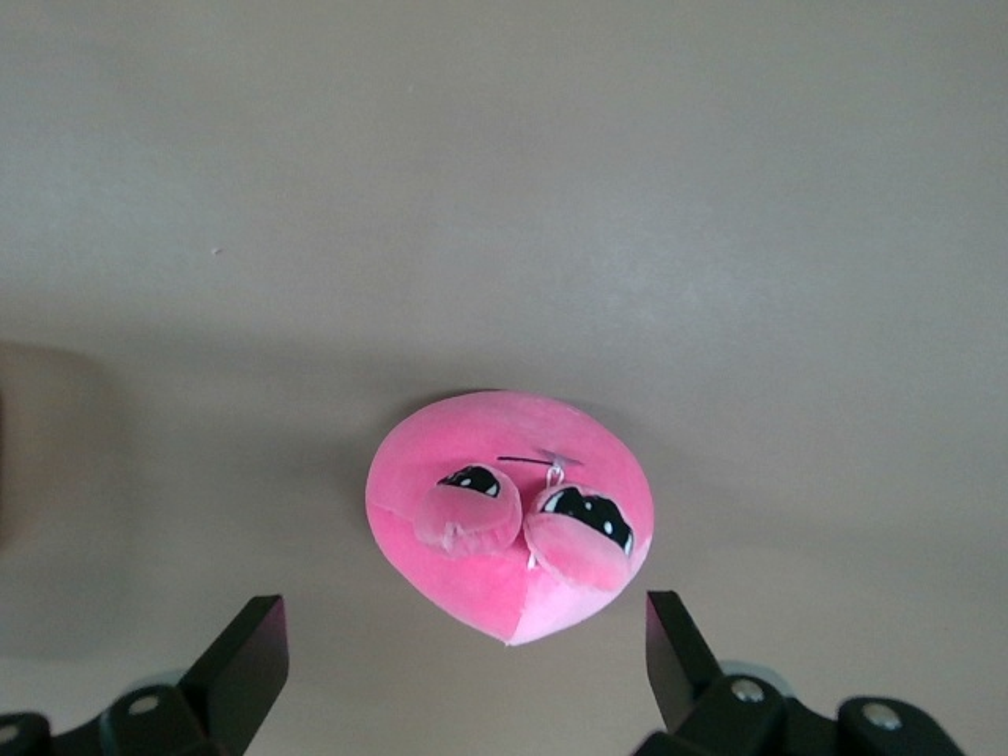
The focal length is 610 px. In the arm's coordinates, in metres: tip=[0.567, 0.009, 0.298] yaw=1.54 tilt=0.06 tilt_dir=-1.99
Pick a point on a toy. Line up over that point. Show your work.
Toy: pixel (512, 511)
Spot straight below the gripper: (499, 467)
Error right in the picture ~ 0.007 m
Error up in the picture ~ -0.014 m
Picture right, in the arm's axes = (cos(yaw), sin(yaw)) = (cos(1.54), sin(1.54)) = (0.031, 1.000)
Picture up, in the arm's axes = (-sin(yaw), cos(yaw)) = (-1.000, 0.031)
Move = error right * picture right + error up * picture up = 0.007 * (0.031, 1.000) + (-0.014) * (-1.000, 0.031) = (0.014, 0.007) m
Target = tip + move = (0.567, 0.009) + (0.014, 0.007) = (0.581, 0.016) m
Distance to move = sqrt(0.014**2 + 0.007**2) = 0.016 m
Lined up to begin with (within 0.02 m)? 0.016 < 0.02, so yes
